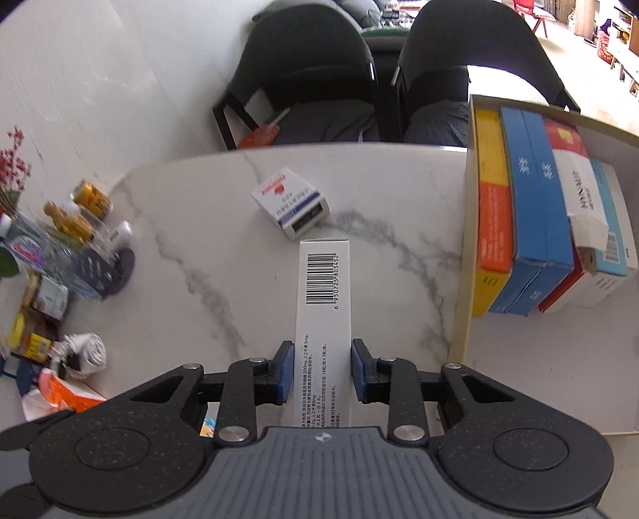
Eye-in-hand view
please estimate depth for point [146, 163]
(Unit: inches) Around 25.1 inches.
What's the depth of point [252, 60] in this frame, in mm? Around 794 millimeters.
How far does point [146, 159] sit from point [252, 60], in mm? Around 502 millimeters.
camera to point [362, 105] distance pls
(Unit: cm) Around 89.6 centimeters.
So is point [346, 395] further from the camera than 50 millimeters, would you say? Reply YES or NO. YES.
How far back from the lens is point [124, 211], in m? Around 0.494 meters.
